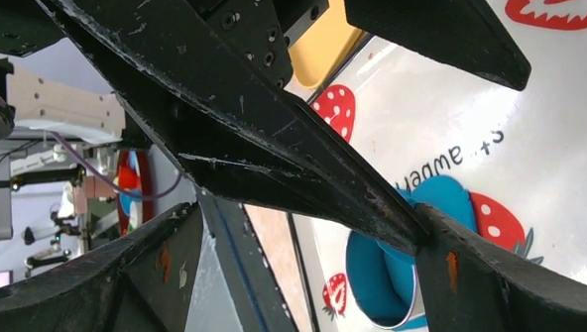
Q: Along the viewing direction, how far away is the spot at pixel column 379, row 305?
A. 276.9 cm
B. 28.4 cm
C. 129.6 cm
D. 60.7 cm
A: B
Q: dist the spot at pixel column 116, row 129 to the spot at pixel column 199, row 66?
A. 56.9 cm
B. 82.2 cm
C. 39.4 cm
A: A
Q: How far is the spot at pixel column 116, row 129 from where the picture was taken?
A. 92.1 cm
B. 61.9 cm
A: B
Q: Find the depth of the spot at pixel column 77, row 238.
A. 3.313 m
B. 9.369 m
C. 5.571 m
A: A
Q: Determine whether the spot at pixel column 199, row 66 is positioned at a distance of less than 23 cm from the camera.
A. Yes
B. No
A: A
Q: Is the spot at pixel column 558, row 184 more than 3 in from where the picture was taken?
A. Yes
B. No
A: A
